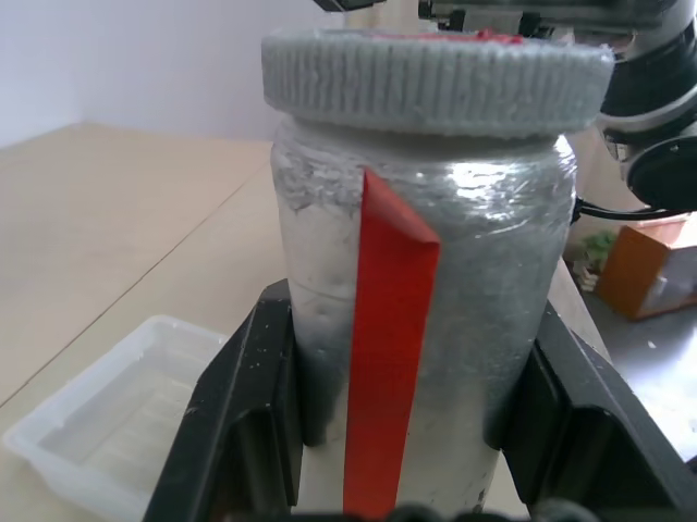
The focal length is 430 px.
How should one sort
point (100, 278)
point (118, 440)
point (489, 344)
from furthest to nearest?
point (100, 278) → point (118, 440) → point (489, 344)

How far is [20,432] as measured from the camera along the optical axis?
20.1 cm

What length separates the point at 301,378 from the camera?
0.073 m

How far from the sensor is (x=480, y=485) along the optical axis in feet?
0.270

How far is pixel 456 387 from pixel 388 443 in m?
0.015

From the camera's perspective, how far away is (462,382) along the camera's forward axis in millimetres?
63

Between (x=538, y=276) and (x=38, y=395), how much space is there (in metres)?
0.279

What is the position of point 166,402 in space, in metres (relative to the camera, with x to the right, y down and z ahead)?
(-0.104, 0.078, 0.238)

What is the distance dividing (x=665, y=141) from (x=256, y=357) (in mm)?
299

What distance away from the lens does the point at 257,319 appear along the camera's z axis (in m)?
0.073

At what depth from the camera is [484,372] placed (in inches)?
2.49

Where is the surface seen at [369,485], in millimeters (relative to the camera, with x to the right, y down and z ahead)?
(3, 38, 72)

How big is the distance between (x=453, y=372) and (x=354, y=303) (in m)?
0.018

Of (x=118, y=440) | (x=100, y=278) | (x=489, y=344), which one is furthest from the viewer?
(x=100, y=278)

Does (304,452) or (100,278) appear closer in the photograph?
(304,452)

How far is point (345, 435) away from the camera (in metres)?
0.072

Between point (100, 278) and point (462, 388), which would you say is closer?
point (462, 388)

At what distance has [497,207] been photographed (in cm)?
5.6

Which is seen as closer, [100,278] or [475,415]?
[475,415]

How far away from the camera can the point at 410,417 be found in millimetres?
65

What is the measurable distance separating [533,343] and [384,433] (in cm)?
2.8

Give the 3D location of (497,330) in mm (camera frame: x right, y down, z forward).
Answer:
(21, 9, 60)

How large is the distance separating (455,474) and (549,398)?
0.024 m
